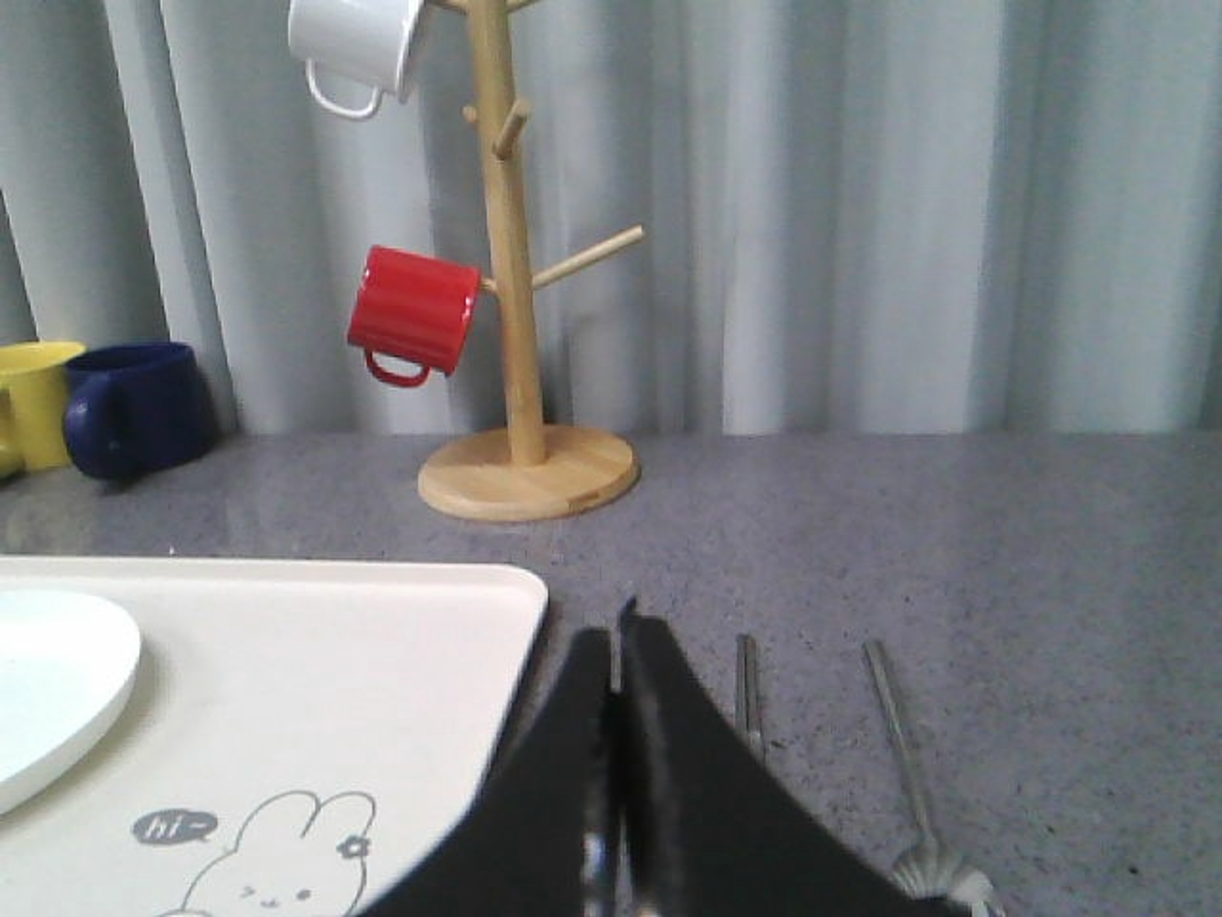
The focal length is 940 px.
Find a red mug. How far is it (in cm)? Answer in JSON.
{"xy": [413, 310], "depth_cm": 55.1}
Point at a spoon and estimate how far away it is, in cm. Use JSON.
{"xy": [930, 870], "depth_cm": 30.6}
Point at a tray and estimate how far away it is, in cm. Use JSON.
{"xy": [302, 736], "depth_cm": 39.6}
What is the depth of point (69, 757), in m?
0.374
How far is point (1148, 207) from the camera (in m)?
0.621
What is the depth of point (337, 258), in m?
0.712
